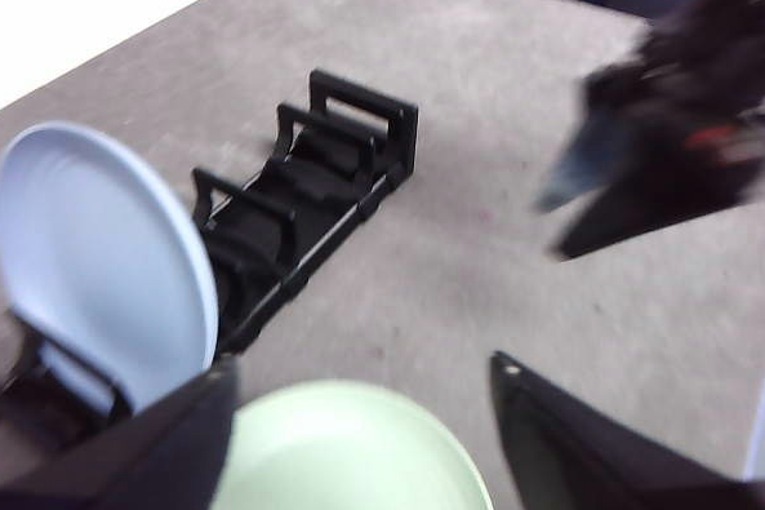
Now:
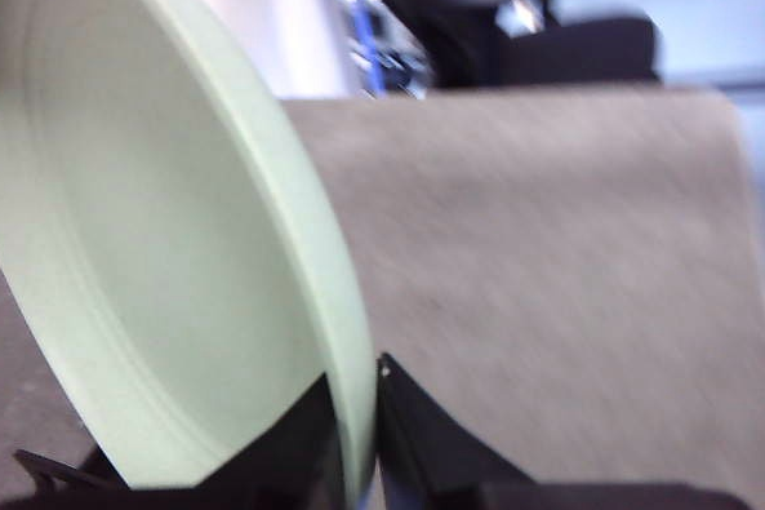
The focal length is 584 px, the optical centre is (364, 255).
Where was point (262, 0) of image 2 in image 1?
out of view
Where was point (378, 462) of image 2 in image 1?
on the gripper
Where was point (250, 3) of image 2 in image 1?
out of view
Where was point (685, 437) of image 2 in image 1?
[708, 305]
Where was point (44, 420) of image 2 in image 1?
[184, 167]
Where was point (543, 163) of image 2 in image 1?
hidden
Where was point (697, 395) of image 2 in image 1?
[726, 281]
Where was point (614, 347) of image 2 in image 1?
[670, 234]
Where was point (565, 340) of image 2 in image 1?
hidden
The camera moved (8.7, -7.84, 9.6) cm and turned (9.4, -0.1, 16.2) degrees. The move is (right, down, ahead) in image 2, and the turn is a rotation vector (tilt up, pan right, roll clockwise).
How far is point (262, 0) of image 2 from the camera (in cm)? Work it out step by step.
In image 1: out of view, so can't triangulate
Depth ≈ 119.3 cm
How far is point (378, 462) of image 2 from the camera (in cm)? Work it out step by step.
In image 1: it moves with the camera, so can't triangulate
Depth ≈ 11.3 cm
